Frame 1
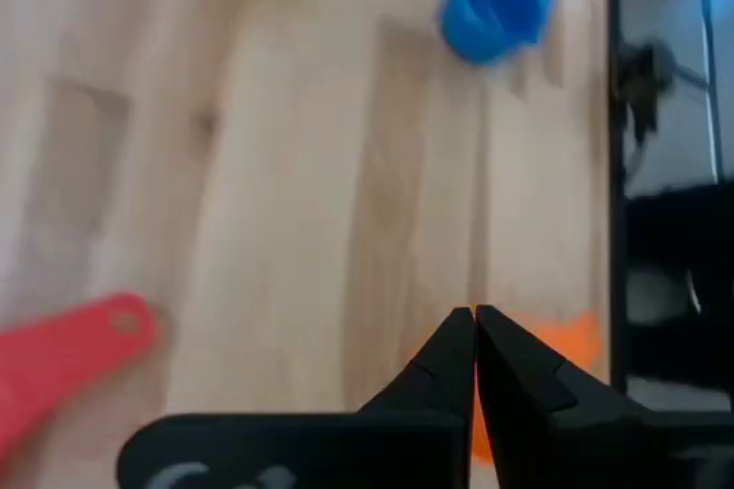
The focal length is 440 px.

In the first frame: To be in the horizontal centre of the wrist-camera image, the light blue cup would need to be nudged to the left.
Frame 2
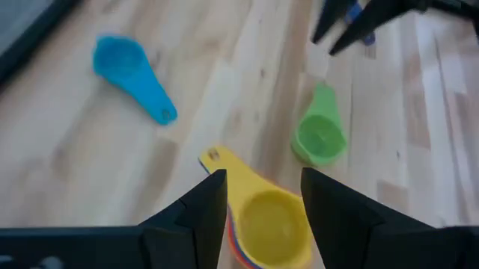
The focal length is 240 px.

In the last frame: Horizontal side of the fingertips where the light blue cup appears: left
